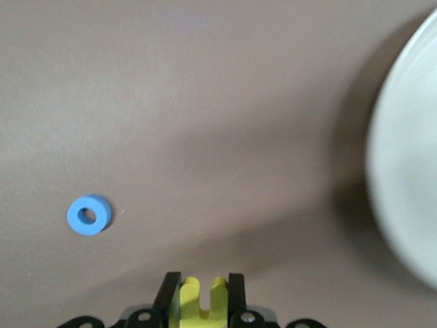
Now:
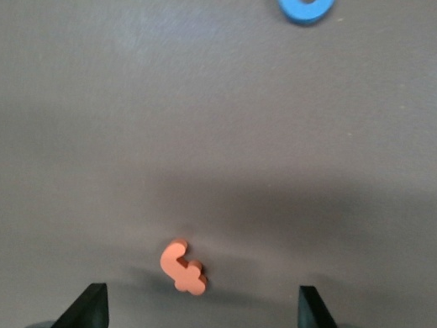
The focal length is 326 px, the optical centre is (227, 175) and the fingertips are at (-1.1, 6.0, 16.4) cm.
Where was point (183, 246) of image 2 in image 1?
out of view
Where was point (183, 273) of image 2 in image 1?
out of view
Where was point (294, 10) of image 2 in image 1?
[83, 230]
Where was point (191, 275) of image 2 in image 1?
out of view
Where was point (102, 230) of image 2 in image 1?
out of view
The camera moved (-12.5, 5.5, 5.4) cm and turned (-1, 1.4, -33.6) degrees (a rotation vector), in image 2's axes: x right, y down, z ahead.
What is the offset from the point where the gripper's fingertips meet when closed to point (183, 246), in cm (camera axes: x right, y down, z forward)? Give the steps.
Same point in image 1: out of view, so can't triangulate
Depth ~ 16.9 cm
Right of the camera = (x - centre x) * depth / focal length = (183 - 227) * 16.9 / 326 = -2.3 cm
Down from the camera = (y - centre y) * depth / focal length = (246 - 175) * 16.9 / 326 = 3.7 cm
Offset = (right, down, depth) - fingertips = (-2.3, 3.7, 16.9) - (-1.1, 6.0, 16.4) = (-1.2, -2.3, 0.5) cm
Between the fingers? no
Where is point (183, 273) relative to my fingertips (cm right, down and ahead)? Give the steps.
Same point in image 1: out of view, so can't triangulate
Depth ~ 17.2 cm
Right of the camera = (x - centre x) * depth / focal length = (183 - 227) * 17.2 / 326 = -2.3 cm
Down from the camera = (y - centre y) * depth / focal length = (273 - 175) * 17.2 / 326 = 5.2 cm
Offset = (right, down, depth) - fingertips = (-2.3, 5.2, 17.2) - (-1.1, 6.0, 16.4) = (-1.2, -0.8, 0.8) cm
Between the fingers? maybe
